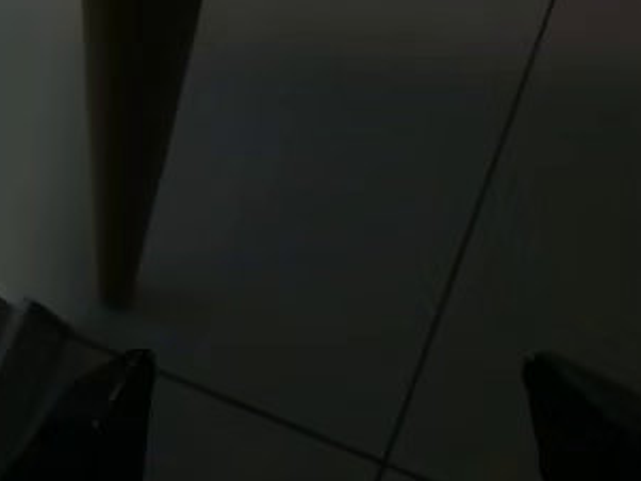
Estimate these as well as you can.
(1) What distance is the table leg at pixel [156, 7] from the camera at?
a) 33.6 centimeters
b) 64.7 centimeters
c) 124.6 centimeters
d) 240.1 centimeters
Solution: a)
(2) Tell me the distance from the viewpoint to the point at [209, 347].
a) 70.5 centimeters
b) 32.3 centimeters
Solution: a)
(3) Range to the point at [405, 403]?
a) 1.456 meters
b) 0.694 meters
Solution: b)
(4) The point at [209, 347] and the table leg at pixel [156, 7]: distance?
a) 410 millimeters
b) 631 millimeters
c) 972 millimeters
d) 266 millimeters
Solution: a)
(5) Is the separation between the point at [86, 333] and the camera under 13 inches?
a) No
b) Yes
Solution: a)
